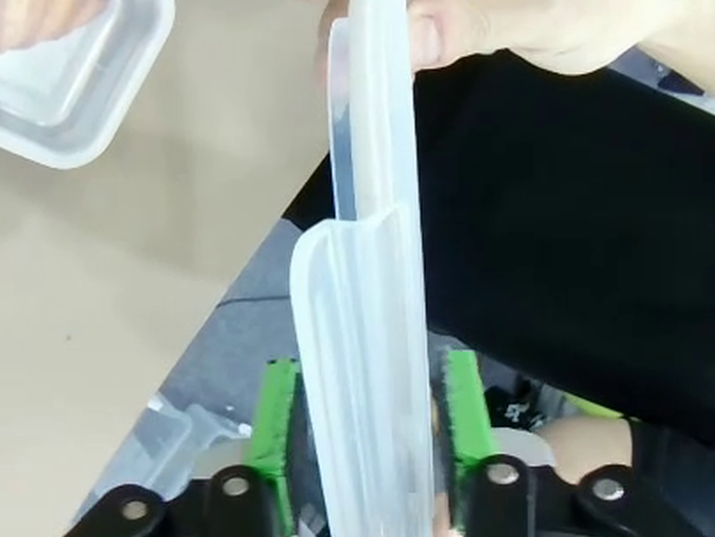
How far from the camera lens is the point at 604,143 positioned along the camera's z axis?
52.0 cm

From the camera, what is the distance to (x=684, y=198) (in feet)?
1.541

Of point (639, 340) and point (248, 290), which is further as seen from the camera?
point (248, 290)

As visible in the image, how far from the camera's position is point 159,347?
0.517 m

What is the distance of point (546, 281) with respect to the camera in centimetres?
53.3

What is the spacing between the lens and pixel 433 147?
0.619 meters

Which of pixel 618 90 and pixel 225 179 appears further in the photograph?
pixel 618 90

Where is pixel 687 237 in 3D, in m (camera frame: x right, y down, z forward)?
(0.259, -0.023, 0.460)

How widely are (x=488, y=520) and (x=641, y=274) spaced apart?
441mm

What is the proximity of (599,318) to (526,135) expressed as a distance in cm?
17.9

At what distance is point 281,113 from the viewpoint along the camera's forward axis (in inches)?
19.82

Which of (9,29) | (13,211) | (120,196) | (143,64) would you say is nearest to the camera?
(9,29)

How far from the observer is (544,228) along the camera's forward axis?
53.4cm

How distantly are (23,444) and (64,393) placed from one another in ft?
0.193

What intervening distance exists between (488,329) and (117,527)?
51.1 centimetres

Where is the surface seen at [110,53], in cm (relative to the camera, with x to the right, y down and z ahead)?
(-16.7, -14.3, 39.5)

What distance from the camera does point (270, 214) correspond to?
0.536 meters

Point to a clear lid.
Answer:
[366, 311]
